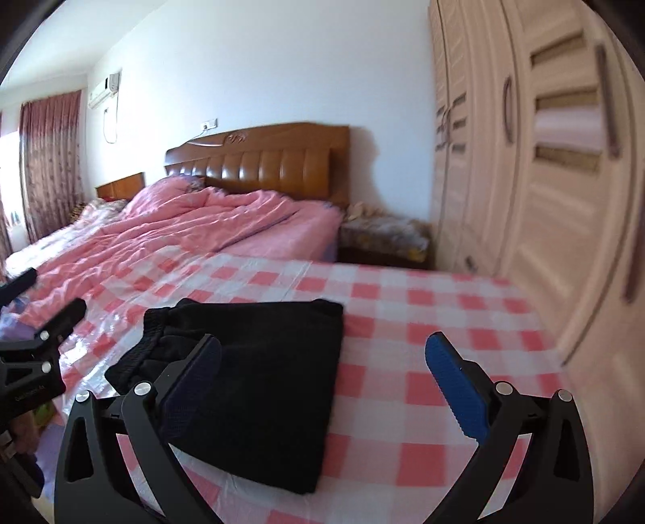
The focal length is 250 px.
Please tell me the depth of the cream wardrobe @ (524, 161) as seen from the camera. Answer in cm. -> 42.5 cm
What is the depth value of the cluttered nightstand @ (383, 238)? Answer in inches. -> 58.0 in
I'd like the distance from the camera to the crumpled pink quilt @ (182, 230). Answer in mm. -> 1011 mm
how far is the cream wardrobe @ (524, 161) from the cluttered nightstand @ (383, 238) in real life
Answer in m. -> 1.060 m
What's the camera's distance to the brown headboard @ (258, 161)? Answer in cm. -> 169.1 cm
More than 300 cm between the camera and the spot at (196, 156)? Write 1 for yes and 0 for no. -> 0
